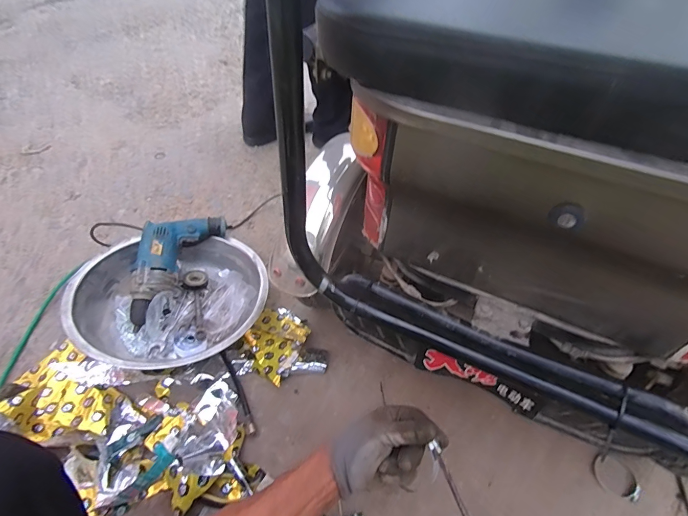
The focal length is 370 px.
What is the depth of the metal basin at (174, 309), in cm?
77.8
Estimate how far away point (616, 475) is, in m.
0.641
